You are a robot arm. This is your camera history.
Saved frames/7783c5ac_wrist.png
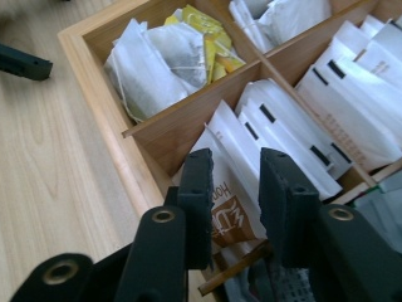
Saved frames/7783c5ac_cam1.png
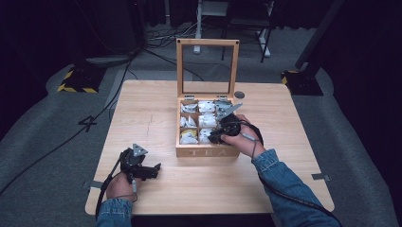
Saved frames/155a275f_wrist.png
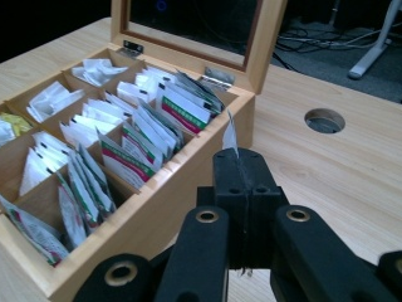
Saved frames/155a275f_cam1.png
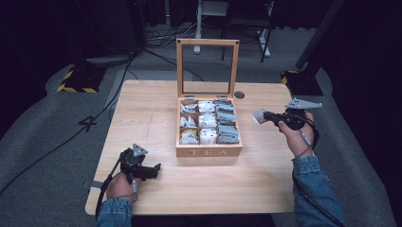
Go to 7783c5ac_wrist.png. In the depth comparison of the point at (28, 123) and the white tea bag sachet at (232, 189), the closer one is the white tea bag sachet at (232, 189).
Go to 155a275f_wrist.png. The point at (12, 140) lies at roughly 251 millimeters from the camera.
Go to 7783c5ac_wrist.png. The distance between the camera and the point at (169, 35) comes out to 144 millimeters.
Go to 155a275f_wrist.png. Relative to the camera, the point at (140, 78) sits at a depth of 323 millimeters.
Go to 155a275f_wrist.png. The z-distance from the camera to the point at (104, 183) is 191 millimeters.
